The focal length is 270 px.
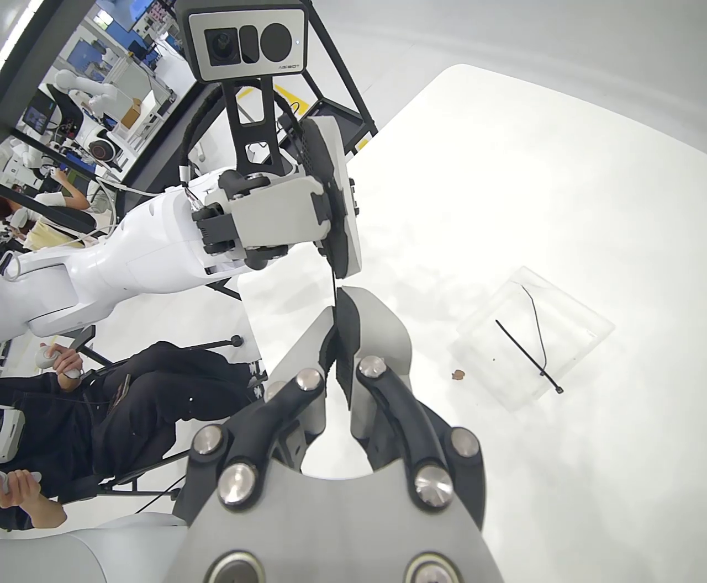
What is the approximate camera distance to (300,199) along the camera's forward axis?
9.0 centimetres

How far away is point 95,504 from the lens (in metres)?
1.520

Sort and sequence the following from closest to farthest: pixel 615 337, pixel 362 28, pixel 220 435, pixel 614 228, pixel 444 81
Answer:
1. pixel 220 435
2. pixel 615 337
3. pixel 614 228
4. pixel 444 81
5. pixel 362 28

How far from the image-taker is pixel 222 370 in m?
0.959

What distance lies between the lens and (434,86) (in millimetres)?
474

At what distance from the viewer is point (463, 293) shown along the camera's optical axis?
0.324 meters

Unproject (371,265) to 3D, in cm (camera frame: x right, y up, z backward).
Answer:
(3.7, 3.9, -40.8)

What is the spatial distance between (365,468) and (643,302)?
33.1 cm

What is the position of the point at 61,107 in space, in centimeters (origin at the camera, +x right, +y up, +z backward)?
(-172.2, 113.6, -145.6)

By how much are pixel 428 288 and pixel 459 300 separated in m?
0.041

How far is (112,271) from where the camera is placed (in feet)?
0.955

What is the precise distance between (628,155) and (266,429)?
442 millimetres

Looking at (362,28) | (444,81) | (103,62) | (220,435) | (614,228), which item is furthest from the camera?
(103,62)

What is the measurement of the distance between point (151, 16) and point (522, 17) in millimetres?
3517

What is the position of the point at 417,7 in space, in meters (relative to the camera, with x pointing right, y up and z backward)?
(0.535, 2.158, -1.846)

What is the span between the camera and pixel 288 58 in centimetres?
15.1

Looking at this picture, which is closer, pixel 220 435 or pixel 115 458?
pixel 220 435

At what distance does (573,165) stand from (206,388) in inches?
38.93

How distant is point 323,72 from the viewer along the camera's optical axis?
2.070 meters

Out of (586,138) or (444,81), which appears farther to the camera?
(444,81)

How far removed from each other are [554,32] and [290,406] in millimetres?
2011

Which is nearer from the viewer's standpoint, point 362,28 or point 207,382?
point 207,382

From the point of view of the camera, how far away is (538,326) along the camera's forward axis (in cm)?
27.2
